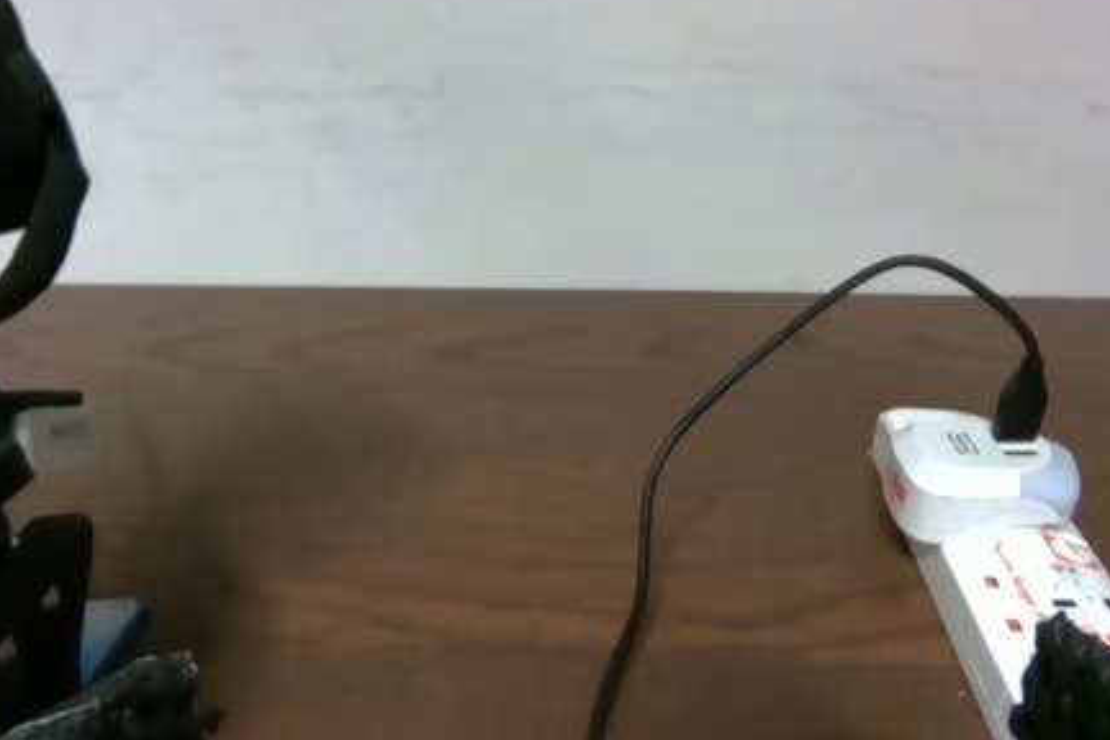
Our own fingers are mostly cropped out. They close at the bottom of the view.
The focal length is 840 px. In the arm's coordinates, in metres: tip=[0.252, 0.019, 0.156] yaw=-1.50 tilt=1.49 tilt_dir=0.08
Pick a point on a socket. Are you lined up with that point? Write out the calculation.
Socket: pixel (1029, 579)
Where the gripper would land if lowered vertically: below the picture
Error right in the picture ~ 0.157 m
Error up in the picture ~ 0.168 m
Picture right, in the arm's axes = (cos(yaw), sin(yaw)) = (cos(-1.50), sin(-1.50)) = (0.071, -0.997)
Picture up, in the arm's axes = (-sin(yaw), cos(yaw)) = (0.997, 0.071)
Move = error right * picture right + error up * picture up = 0.157 * (0.071, -0.997) + 0.168 * (0.997, 0.071) = (0.179, -0.145) m
Target = tip + move = (0.252, 0.019) + (0.179, -0.145) = (0.431, -0.126) m
Distance to move = sqrt(0.179**2 + (-0.145)**2) = 0.230 m
Lined up (within 0.02 m)? 0.230 >= 0.02, so no
